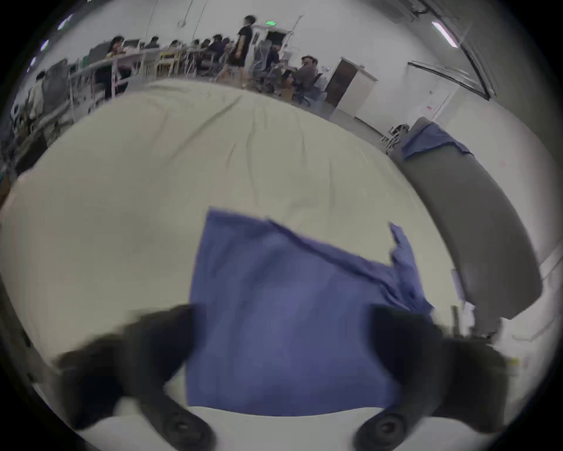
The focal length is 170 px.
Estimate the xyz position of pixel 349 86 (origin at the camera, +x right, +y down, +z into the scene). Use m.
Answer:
(2.682, -5.500, 4.721)

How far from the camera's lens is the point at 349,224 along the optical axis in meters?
0.401

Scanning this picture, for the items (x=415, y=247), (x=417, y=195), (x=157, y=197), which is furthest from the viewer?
(x=417, y=195)

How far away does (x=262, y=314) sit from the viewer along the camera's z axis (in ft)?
0.712

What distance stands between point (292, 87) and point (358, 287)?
4279 mm

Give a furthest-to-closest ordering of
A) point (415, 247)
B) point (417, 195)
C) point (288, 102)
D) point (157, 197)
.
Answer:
1. point (288, 102)
2. point (417, 195)
3. point (415, 247)
4. point (157, 197)

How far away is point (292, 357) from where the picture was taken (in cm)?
18.9

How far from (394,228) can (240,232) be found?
501mm

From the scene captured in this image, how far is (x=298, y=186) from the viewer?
1.352 feet

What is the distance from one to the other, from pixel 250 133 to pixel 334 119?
444.5 cm

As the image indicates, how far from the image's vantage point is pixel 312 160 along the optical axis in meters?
0.528

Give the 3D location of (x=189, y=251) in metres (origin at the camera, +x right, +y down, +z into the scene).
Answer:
(-0.142, 0.039, 0.229)

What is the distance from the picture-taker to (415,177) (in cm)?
92.5

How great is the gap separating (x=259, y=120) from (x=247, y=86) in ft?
11.998

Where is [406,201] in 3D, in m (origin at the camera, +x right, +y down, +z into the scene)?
(0.655, -0.130, 0.710)

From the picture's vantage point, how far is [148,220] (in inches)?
8.90

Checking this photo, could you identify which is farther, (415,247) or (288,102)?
(288,102)

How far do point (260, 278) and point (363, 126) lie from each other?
7.321 metres

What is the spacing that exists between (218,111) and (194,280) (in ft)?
2.079

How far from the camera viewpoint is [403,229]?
0.517 metres

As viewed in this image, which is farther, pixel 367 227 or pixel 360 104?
pixel 360 104

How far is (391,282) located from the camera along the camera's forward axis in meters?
0.324

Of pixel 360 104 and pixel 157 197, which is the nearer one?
pixel 157 197
